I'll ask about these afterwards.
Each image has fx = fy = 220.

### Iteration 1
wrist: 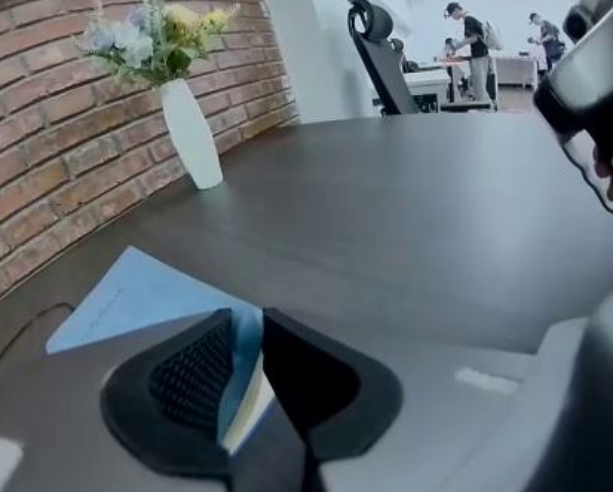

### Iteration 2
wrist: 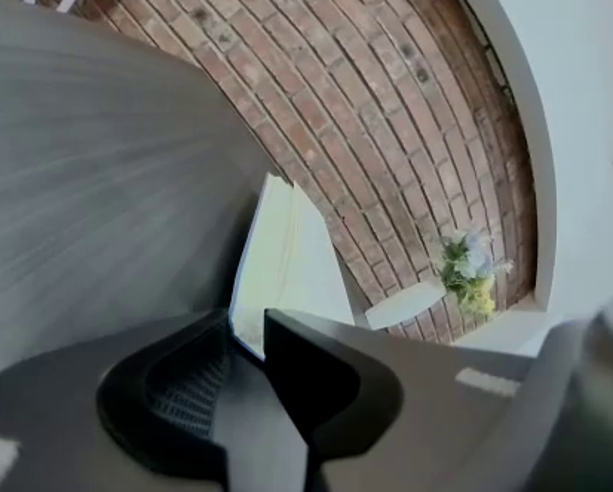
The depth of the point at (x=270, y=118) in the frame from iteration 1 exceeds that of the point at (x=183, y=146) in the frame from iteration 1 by 39.4 cm.
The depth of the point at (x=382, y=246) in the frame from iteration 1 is 20.7 cm.
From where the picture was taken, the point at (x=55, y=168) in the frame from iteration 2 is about 6.0 cm away.
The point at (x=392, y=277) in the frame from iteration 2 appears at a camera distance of 75.8 cm.
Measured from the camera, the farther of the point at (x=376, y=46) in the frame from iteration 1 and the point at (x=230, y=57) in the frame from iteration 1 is the point at (x=376, y=46) in the frame from iteration 1.
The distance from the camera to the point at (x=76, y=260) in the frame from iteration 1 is 26.1 cm.
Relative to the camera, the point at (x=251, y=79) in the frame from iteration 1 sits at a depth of 60.4 cm.
